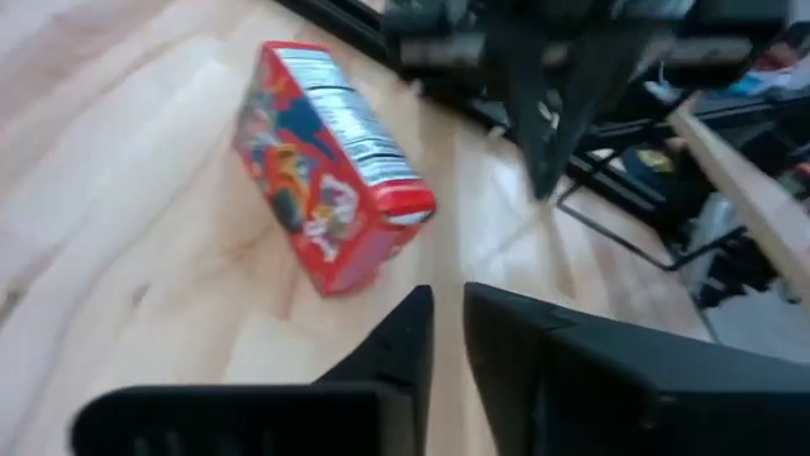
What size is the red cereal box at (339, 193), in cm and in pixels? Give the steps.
True size: about 13.0 cm
Edge pixels: (253, 74), (387, 258)
Size in the image = sqrt((387 - 253)^2 + (258 - 74)^2) = 228 px
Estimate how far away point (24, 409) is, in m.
0.136
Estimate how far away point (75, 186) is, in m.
0.188
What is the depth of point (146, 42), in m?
0.269
